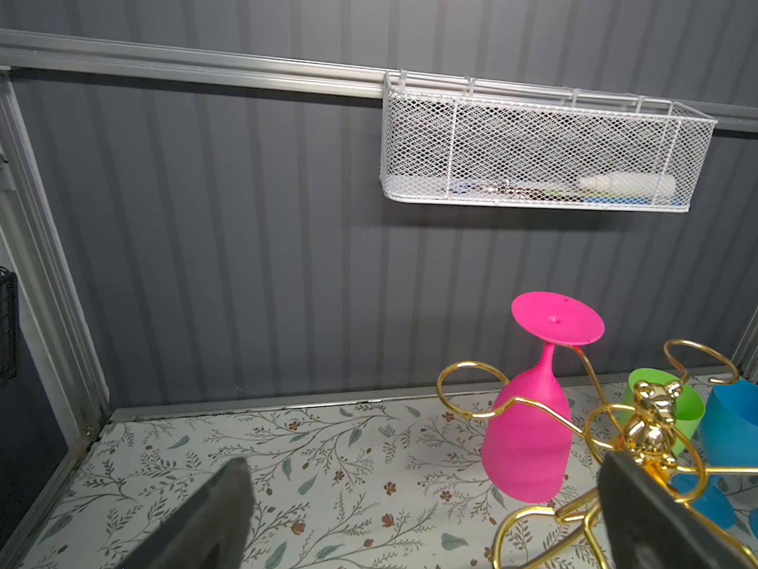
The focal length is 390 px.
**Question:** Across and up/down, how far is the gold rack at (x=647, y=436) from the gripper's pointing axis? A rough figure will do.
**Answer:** Right by 130 mm and down by 101 mm.

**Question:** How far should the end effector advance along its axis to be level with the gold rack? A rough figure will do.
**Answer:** Roughly 94 mm.

